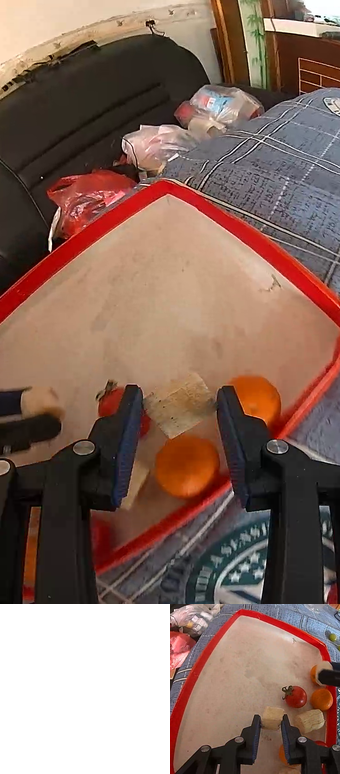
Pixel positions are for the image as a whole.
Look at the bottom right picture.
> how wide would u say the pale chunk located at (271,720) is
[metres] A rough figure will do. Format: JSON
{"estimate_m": 0.02}
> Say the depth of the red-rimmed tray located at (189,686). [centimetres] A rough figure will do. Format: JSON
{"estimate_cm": 11}
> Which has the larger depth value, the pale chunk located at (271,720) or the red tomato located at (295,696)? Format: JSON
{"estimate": "red tomato"}
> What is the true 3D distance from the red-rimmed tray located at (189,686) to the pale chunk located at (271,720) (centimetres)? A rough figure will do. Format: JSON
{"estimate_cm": 10}
